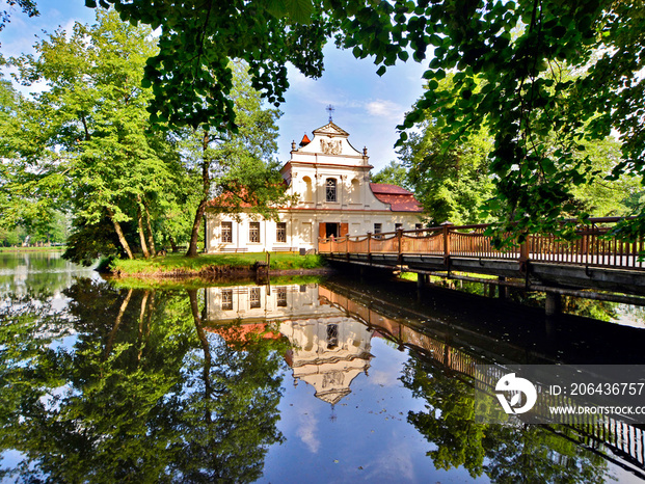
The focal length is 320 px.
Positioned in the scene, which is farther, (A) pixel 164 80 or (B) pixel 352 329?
(B) pixel 352 329

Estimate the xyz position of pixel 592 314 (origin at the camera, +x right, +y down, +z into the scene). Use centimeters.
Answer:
(735, 198, 896)

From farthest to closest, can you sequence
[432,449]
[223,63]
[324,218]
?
[324,218], [432,449], [223,63]

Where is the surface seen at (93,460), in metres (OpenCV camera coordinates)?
(-2.14, 2.05, 2.89)

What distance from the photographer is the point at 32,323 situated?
7.29 meters

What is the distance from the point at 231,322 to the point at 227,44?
677 centimetres

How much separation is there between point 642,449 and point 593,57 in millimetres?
15237

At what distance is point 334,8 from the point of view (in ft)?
6.81

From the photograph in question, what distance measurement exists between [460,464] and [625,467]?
1441mm

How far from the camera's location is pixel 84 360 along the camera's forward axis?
5.14 meters

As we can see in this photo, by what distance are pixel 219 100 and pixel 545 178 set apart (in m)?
2.65

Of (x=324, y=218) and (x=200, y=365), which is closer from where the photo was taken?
(x=200, y=365)

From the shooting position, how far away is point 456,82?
2.39 metres

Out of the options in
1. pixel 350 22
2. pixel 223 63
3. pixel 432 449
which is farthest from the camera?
pixel 432 449

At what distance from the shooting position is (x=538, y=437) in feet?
11.0

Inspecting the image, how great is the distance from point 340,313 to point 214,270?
11.2m

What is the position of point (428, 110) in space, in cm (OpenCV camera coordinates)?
(87, -108, 265)

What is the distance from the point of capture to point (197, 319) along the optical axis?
8242mm

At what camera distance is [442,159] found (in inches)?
691

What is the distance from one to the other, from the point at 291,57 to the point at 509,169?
108 inches

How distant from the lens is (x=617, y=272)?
18.4 feet

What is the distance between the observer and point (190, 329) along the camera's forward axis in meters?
7.22

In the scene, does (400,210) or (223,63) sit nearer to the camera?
(223,63)
